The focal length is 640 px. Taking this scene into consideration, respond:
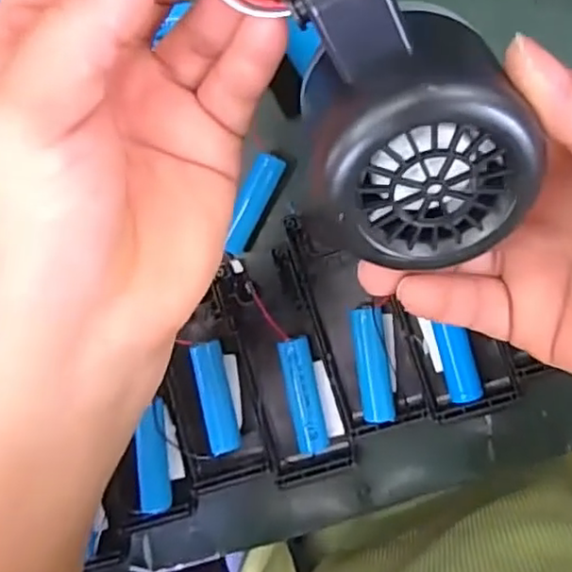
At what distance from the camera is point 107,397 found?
0.602 feet

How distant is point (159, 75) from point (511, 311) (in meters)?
0.12

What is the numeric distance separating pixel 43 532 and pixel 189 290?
9.5cm

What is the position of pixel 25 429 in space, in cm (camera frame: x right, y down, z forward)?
(-6.4, 3.3, 17.8)

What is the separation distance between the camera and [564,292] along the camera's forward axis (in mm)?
191

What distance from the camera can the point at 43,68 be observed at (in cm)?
13.1

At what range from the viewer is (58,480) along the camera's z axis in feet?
0.64

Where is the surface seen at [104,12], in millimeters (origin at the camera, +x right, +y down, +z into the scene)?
(-40, -61, 138)

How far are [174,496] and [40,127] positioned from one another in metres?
0.23

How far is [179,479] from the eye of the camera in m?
0.33

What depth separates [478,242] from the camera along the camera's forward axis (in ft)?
0.54

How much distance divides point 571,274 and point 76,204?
141mm

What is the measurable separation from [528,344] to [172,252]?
4.31 inches

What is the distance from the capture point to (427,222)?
15.8 cm

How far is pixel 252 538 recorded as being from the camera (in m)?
0.34

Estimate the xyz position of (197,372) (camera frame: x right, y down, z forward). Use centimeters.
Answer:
(-3.9, 3.6, 31.3)

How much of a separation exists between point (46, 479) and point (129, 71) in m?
0.11

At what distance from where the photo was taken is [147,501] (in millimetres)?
326
